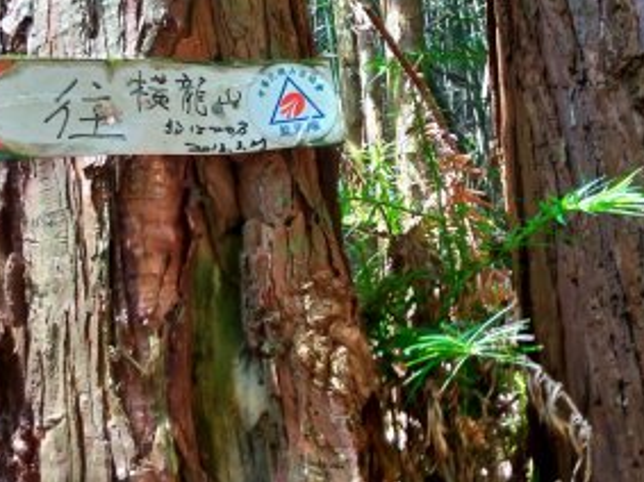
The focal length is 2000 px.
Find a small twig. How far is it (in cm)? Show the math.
Location: (415, 80)
Edge pixels: (362, 3), (456, 151)
Size in pixels = √((456 - 362)² + (151 - 3)²) = 175 px
Actual size ≈ 20.7 cm
Depth = focal length · actual size / size in pixels = 2000 · 20.7 / 175 = 236.6 cm
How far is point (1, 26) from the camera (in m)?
1.807
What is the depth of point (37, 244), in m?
1.760
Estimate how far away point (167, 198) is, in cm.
175.4
